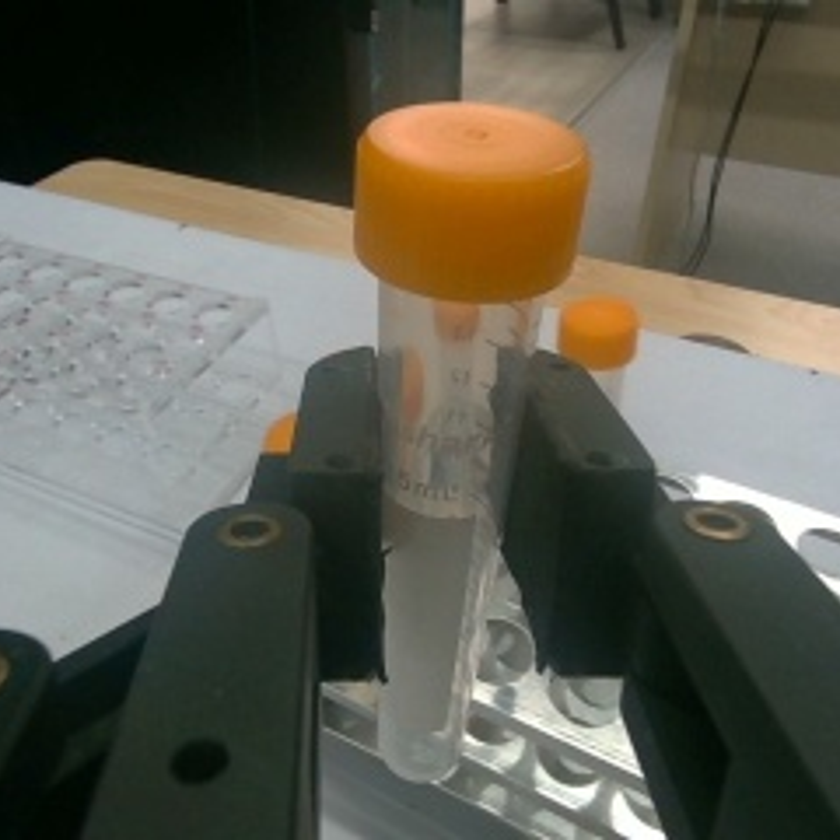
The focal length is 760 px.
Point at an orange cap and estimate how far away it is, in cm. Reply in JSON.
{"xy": [600, 323], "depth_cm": 19.8}
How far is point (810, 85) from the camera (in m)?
1.275
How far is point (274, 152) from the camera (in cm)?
148.3
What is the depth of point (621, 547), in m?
0.078
